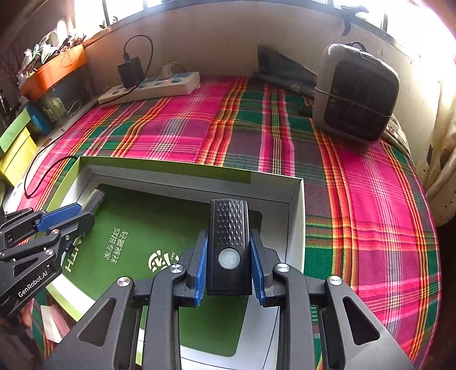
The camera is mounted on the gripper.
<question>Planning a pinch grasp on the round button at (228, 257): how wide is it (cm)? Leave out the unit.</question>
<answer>1.3</answer>
